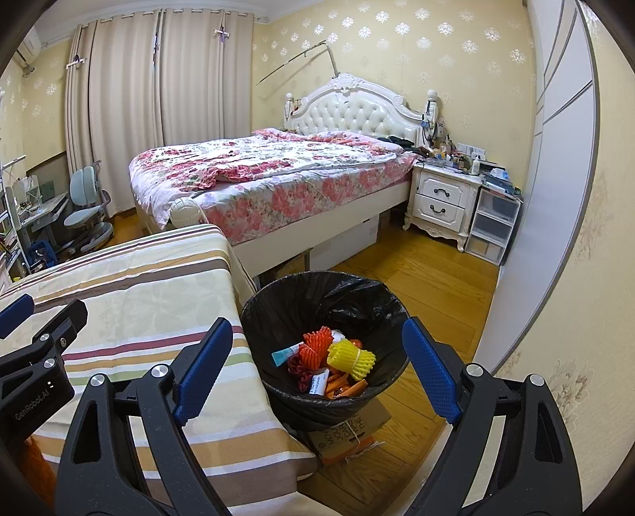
When you look at this photo, can you tell me which of the two, the surface at (415, 405) or the striped cloth seen at (151, 286), is positioned farther away from the camera that took it? Answer: the surface at (415, 405)
When you look at this photo, can you tell me which of the two, the white nightstand seen at (441, 199) or the cardboard box seen at (357, 429), is positioned farther away from the camera that took it? Answer: the white nightstand
When you look at this photo, can you tell me which of the two, the floral quilt seen at (278, 171) or the teal tube seen at (286, 353), is positioned farther away from the camera that took it? Answer: the floral quilt
When you look at this photo, can you tell me which of the two, the surface at (411, 151) or the black liner seen at (278, 306), is positioned farther away from the camera that took it? Answer: the surface at (411, 151)
